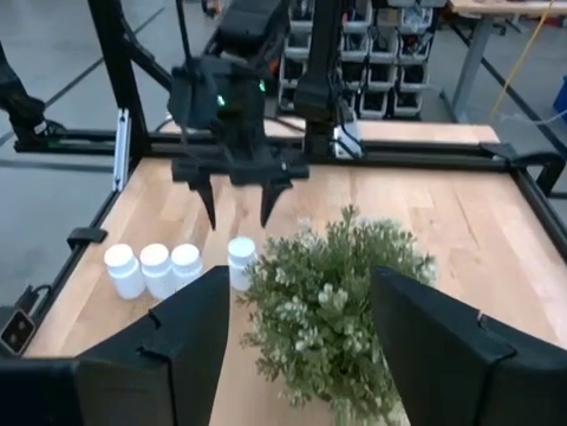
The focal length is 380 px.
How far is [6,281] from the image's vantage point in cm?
155.8

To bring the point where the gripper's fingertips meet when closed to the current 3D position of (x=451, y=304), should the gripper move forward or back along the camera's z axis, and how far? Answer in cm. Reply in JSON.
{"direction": "back", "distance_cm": 3.0}

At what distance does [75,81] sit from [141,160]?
2803mm

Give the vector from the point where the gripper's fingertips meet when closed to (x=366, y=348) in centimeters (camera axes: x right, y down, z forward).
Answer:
(5.6, 8.0, 17.2)

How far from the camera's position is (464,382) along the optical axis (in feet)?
0.213

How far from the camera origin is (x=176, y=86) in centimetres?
40.1

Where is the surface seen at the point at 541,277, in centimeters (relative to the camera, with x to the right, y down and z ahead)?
(37.0, 9.2, 56.4)

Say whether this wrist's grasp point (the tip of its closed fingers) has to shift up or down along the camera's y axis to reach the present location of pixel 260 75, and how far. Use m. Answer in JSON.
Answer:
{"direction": "up", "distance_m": 0.176}

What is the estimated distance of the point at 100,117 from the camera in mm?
2588

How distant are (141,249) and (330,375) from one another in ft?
1.292

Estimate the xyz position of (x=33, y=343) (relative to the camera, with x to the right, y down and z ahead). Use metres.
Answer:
(-0.316, 0.165, 0.459)

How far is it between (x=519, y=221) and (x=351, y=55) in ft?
6.178

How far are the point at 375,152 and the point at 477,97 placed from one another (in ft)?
9.027

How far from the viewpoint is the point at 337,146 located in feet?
2.527

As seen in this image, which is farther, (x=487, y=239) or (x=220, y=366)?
(x=487, y=239)

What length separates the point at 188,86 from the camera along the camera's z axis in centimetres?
39.3

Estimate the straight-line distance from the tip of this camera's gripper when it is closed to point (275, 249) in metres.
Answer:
0.218

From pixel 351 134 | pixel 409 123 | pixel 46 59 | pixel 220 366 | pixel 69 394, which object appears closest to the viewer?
pixel 69 394

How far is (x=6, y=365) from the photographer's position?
0.033 m

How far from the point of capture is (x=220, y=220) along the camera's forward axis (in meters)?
0.642

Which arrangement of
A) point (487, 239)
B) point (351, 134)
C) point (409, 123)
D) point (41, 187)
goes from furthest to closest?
point (41, 187) → point (409, 123) → point (351, 134) → point (487, 239)

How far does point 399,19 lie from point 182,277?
2.197m

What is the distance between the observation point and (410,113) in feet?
8.221

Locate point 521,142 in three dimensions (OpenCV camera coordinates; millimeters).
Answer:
(1574, -466, 2607)

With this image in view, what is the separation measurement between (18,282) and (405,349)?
1.893 metres

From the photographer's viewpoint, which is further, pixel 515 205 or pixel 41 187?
pixel 41 187

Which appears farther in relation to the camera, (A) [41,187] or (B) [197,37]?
(B) [197,37]
